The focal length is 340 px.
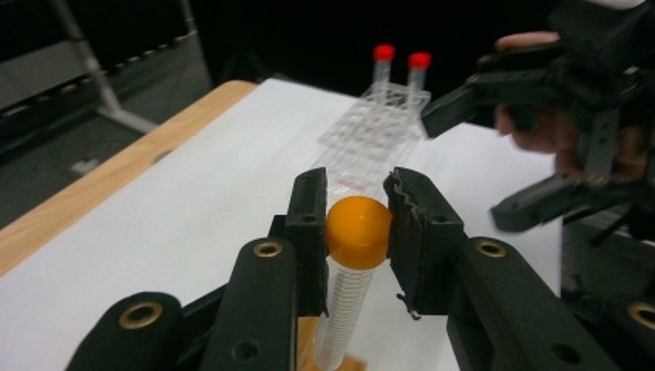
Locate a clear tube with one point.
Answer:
(345, 308)

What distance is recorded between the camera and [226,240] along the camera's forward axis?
36.7 centimetres

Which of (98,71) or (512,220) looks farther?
(98,71)

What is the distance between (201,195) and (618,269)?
4.202ft

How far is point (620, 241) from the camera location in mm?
1128

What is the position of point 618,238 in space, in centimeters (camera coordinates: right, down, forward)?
(99.4, 18.0, 113.5)

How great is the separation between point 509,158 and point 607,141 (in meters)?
0.307

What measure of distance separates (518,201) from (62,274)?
414mm

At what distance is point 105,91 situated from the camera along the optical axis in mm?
1582

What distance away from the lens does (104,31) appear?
1930 millimetres

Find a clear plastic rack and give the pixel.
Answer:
[371,129]

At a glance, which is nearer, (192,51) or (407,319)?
(407,319)

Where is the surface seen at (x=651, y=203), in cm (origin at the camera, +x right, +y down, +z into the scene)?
(14.9, 0.8, 15.3)

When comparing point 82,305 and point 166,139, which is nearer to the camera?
point 82,305

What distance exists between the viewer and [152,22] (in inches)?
84.89

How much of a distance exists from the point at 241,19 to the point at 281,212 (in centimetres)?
127.5

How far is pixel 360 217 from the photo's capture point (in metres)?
0.095

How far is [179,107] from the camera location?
5.723 feet

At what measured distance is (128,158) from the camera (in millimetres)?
506
